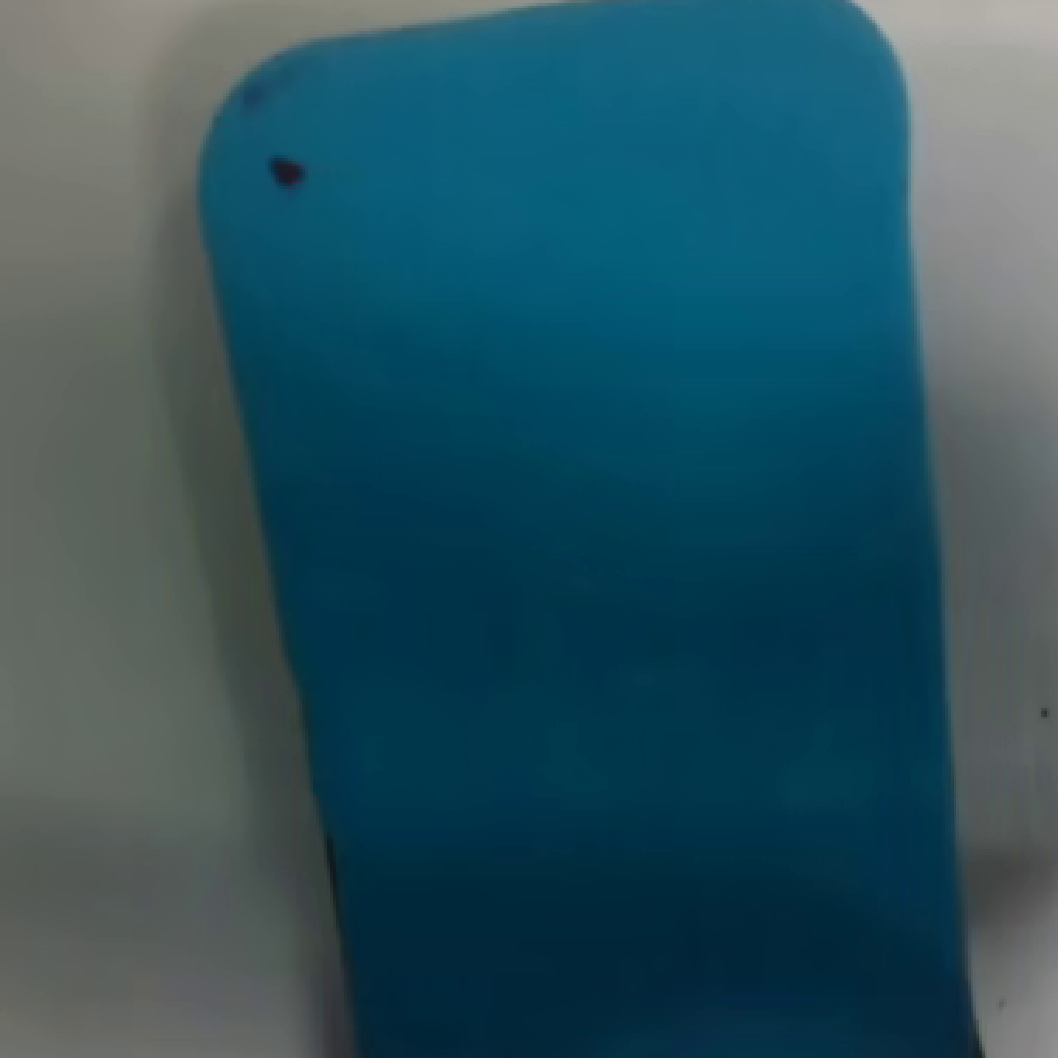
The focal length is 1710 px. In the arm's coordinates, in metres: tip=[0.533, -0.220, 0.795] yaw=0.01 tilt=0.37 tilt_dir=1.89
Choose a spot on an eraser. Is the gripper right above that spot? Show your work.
Eraser: at (579, 624)
Spot straight below the gripper: (551, 921)
Gap right in the image ≈ 0.002 m
Gap up in the image ≈ 0.025 m
Image right, in the arm's axes = (cos(yaw), sin(yaw)) = (cos(0.01), sin(0.01)) = (1.000, 0.010)
Image up, in the arm's axes = (-sin(yaw), cos(yaw)) = (-0.010, 1.000)
Move = gap right × image right + gap up × image up = 0.002 × (1.000, 0.010) + 0.025 × (-0.010, 1.000) = (0.002, 0.025) m
New position = tip + move = (0.533, -0.220) + (0.002, 0.025) = (0.535, -0.195) m
Length of the move = √(0.002² + 0.025²) = 0.025 m
Lined up (within 0.02 m)? 0.025 ≥ 0.02, so no
